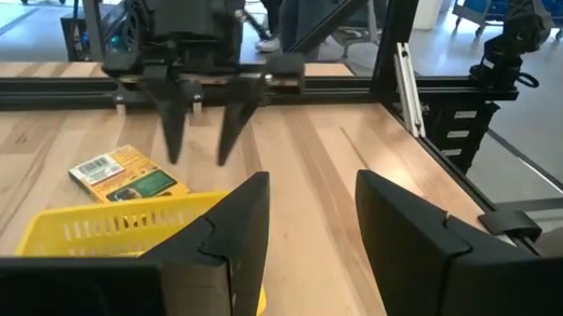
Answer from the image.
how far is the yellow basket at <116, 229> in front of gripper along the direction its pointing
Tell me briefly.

13.4 cm more.

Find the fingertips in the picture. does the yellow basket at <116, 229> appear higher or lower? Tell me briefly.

The yellow basket at <116, 229> is lower in the picture.

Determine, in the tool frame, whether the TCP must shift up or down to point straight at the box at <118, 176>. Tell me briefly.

Shift down.

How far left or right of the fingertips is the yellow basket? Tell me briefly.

Should be 14.5 cm left.

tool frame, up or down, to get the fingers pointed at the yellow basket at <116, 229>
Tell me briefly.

Move down.

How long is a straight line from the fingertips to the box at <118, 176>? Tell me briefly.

32.5 cm from the fingertips.

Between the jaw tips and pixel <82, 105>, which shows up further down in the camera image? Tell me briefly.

The jaw tips are further down in the camera image.

